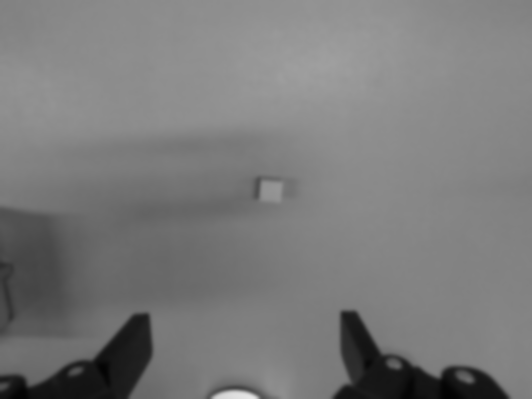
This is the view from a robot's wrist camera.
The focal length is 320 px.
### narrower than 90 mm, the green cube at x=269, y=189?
Yes.

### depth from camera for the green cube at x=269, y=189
517 mm.

